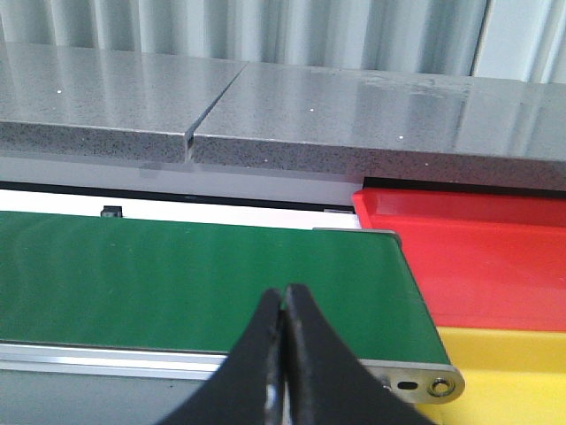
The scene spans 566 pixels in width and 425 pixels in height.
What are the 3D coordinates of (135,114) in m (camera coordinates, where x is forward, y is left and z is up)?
(0.580, 0.192, 0.116)

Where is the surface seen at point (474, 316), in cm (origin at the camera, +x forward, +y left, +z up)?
(40.6, -18.0, -10.5)

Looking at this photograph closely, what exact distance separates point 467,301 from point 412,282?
0.136 metres

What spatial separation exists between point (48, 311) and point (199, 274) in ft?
0.319

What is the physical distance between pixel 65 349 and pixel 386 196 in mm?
414

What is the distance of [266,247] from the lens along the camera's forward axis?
1.159ft

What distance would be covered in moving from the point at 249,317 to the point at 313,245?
0.102 meters

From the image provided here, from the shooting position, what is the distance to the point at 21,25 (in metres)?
1.048

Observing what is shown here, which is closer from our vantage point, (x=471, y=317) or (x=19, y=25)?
(x=471, y=317)

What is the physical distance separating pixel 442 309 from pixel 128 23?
968 mm

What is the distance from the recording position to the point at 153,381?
0.840 ft

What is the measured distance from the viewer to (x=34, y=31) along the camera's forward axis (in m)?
1.058

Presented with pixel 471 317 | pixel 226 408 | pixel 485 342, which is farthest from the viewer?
pixel 471 317

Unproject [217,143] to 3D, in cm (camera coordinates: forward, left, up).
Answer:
(52.7, 7.5, 7.1)

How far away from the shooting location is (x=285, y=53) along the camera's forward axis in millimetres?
1048

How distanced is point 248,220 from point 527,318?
1.014ft

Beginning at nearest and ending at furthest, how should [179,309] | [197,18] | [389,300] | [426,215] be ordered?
[179,309]
[389,300]
[426,215]
[197,18]

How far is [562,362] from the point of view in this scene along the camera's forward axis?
342mm

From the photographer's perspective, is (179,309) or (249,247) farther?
(249,247)

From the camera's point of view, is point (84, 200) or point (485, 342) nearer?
point (485, 342)

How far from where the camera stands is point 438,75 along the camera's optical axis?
3.423 feet

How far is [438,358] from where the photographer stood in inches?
10.13

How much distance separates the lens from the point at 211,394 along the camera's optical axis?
0.226 feet
